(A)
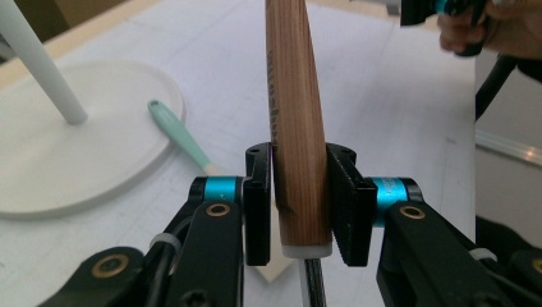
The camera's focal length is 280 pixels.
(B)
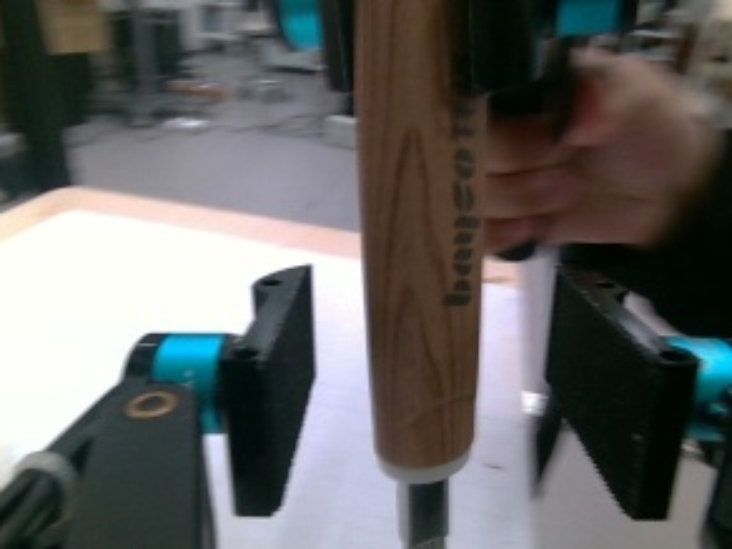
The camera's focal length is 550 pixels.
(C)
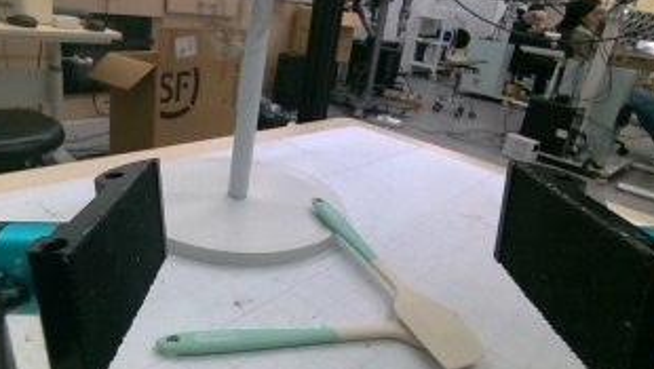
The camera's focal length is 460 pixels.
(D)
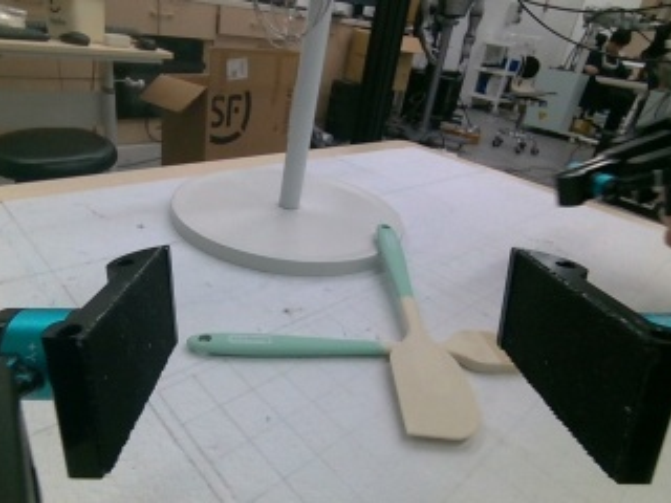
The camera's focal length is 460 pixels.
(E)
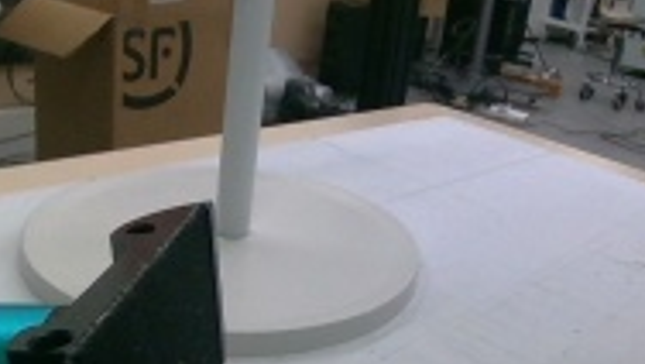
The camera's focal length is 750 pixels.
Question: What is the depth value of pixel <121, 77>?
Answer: about 69.9 inches

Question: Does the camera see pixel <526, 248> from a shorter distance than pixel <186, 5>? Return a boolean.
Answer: true

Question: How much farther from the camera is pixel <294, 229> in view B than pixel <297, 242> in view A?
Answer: 21.2 inches

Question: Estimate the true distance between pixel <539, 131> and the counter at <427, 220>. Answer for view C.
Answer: about 116.9 inches

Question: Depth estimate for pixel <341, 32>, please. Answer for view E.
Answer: about 131.6 inches

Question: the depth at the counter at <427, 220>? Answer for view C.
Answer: about 19.1 inches

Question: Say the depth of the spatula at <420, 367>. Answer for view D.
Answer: about 10.0 inches

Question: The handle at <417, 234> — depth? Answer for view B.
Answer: about 3.8 inches

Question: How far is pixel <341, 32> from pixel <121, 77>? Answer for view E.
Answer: about 67.4 inches

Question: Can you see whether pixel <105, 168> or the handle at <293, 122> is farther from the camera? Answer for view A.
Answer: pixel <105, 168>

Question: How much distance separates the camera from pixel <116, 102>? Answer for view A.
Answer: about 11.5 inches

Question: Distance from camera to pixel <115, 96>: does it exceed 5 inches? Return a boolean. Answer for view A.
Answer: true

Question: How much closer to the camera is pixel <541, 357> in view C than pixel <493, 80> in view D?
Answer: 168.3 inches

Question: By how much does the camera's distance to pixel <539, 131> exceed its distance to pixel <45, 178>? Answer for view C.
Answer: about 106.4 inches

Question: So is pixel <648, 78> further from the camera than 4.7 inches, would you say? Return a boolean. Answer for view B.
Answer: true

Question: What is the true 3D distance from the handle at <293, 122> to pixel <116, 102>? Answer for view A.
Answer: about 10.8 inches

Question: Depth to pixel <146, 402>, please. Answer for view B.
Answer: about 2.6 inches

